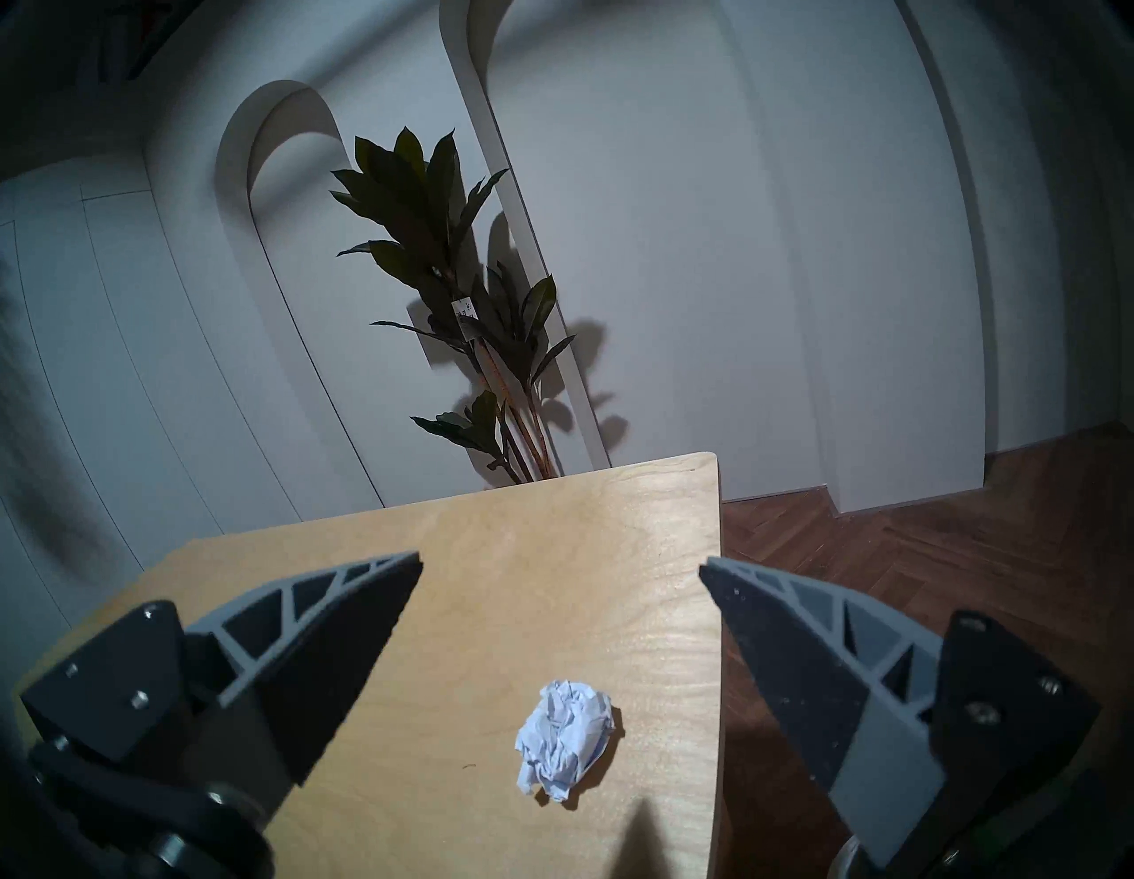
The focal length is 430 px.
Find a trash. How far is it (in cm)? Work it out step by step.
Location: (563, 746)
Opposite edges: (525, 721), (597, 761)
Apparent span = √((597 − 525)² + (761 − 721)²) = 82 px
Physical span ≈ 3.7 cm
Depth = focal length × physical span / apparent span = 430 × 3.7 / 82 = 19.4 cm
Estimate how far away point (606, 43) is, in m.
1.175
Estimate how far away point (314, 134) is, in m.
1.557
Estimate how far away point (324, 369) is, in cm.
203.1
